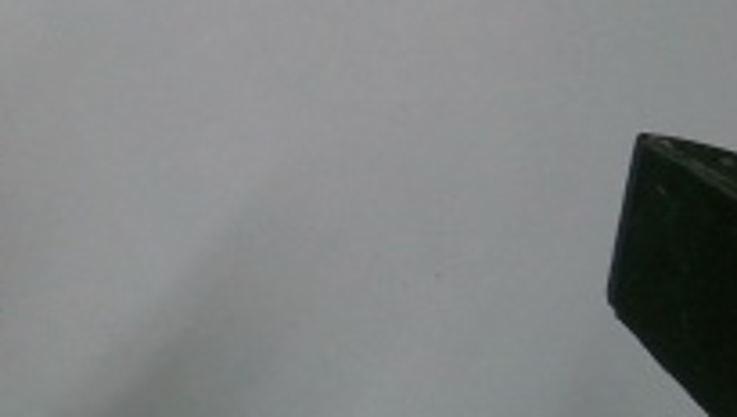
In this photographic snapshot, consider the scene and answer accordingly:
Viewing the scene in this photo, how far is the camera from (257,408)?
6.16 inches

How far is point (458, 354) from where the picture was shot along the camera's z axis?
0.582ft

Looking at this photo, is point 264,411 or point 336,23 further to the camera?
point 336,23

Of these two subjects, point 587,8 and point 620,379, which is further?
point 587,8

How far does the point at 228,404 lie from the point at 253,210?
0.046m

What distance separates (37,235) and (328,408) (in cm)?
7.1

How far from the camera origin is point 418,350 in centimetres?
17.5

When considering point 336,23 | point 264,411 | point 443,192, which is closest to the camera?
point 264,411

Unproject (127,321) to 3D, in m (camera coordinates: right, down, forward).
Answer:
(-0.050, 0.024, 0.157)

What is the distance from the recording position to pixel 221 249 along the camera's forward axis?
172mm

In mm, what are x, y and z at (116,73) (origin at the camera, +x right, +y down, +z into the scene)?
(-63, -34, 188)

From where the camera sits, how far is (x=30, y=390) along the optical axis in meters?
0.143

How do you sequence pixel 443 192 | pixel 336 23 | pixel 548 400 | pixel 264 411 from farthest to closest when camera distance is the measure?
pixel 336 23 → pixel 443 192 → pixel 548 400 → pixel 264 411

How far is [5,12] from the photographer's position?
0.616ft

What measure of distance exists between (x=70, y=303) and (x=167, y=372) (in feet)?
0.081

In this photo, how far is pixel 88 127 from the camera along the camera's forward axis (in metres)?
0.178

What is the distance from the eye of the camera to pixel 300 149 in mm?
193

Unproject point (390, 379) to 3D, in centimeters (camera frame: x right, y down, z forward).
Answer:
(0.4, 3.6, 16.9)

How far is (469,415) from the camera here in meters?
0.171

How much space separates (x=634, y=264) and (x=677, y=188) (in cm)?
1.1

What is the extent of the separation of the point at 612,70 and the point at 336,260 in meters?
0.112

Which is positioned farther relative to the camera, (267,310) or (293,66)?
(293,66)
